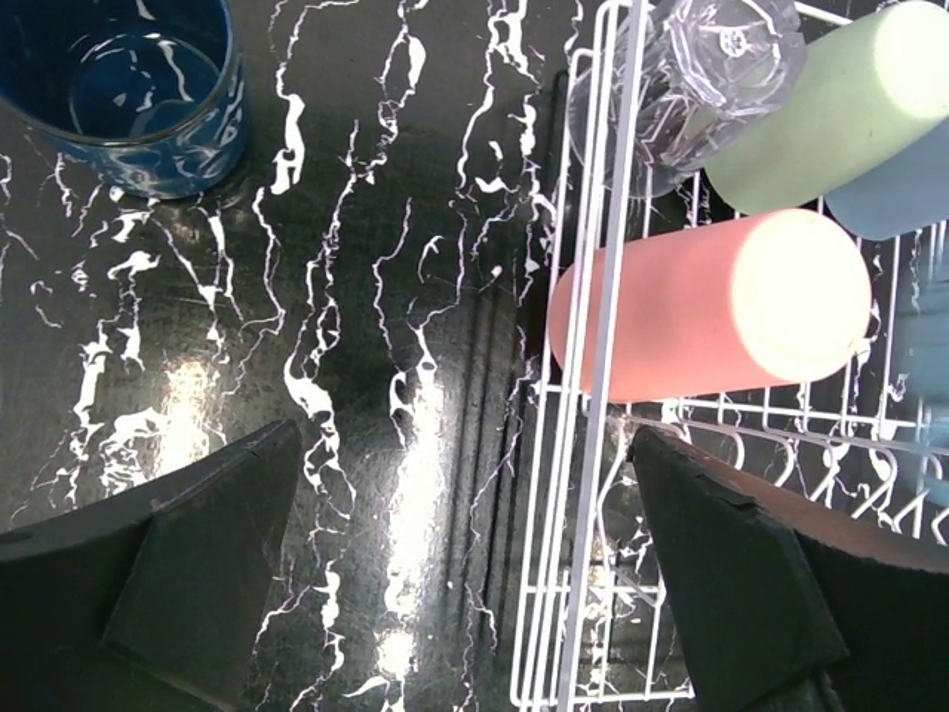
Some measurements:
Measured at the fingertips, my distance to the rack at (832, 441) is 33.9 centimetres.
Measured at the fingertips, my distance to the dark navy mug is 25.4 centimetres.
